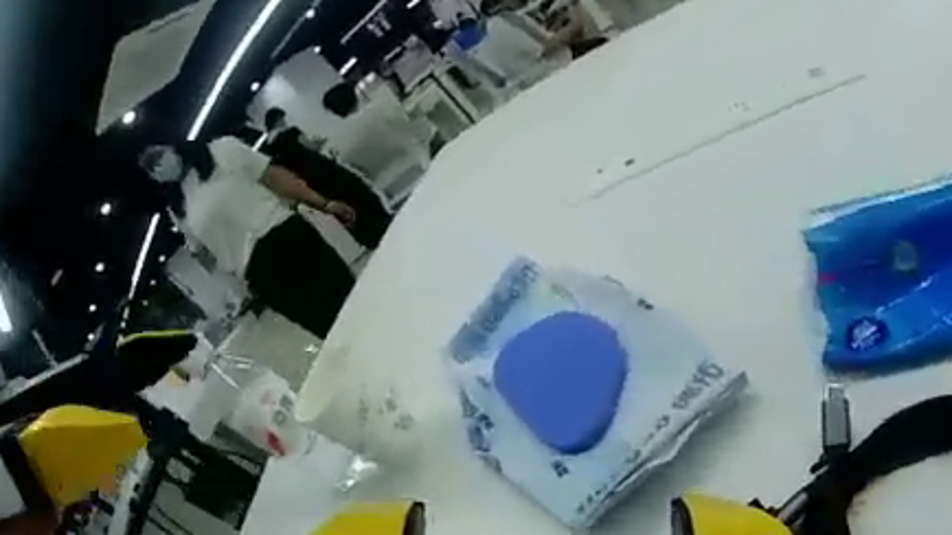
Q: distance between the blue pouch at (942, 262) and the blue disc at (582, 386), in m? 0.192 metres
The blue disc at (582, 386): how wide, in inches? 2.8 inches
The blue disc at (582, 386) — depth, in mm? 246 millimetres
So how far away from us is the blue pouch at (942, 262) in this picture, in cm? 14.5 centimetres
